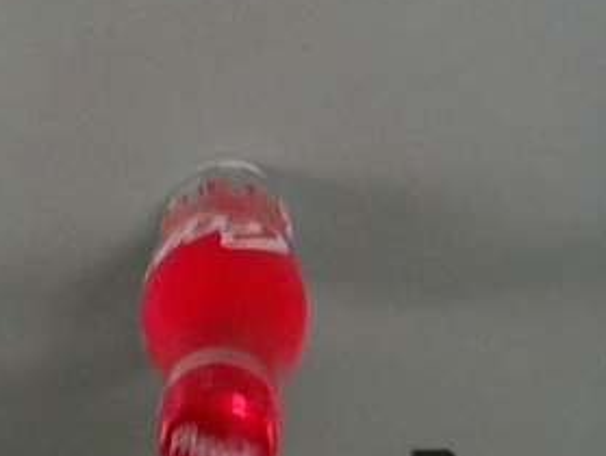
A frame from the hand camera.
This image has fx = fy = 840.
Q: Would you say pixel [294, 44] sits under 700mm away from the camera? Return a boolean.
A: True
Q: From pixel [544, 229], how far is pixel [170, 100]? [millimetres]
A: Around 166mm.
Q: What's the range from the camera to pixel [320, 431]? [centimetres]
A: Around 38.1cm.
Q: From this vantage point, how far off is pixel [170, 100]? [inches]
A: Around 13.2in.
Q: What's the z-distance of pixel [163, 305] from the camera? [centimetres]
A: Around 22.5cm.
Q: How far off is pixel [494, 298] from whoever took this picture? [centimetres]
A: Around 37.2cm.
